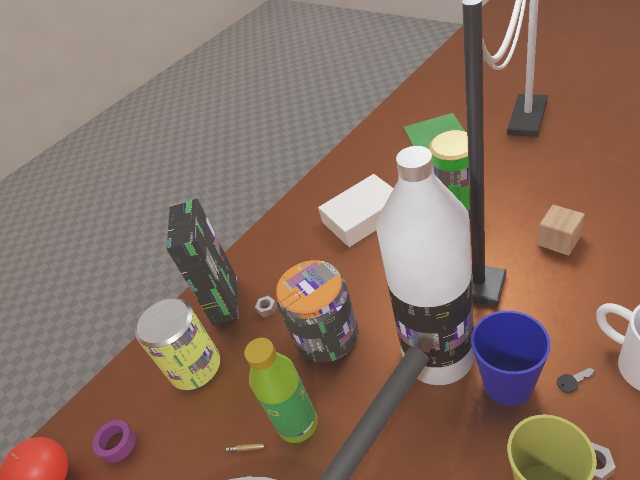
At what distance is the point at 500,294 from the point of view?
2.372ft

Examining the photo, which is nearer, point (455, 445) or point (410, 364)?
point (410, 364)

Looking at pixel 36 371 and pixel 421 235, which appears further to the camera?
pixel 36 371

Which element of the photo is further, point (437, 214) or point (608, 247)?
point (608, 247)

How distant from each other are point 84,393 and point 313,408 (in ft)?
1.114

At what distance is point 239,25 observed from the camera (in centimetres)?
382.8

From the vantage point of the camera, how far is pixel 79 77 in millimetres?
3197

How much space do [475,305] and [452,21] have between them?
9.379ft

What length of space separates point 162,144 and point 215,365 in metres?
2.426

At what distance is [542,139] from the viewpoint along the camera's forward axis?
3.049 feet

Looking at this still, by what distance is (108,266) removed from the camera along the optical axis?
2364mm

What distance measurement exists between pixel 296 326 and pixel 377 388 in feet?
0.413

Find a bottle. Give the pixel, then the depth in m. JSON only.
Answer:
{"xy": [280, 391], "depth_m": 0.574}

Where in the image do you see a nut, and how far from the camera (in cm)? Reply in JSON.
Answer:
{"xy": [267, 310], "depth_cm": 78.4}

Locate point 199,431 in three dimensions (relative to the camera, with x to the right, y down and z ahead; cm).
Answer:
(-15.0, 23.8, 69.0)

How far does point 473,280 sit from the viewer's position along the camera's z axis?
73.5 centimetres

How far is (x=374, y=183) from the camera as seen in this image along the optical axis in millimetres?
890

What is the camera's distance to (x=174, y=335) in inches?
26.04

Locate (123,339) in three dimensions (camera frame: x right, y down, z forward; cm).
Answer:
(-72.9, 36.9, 205.8)
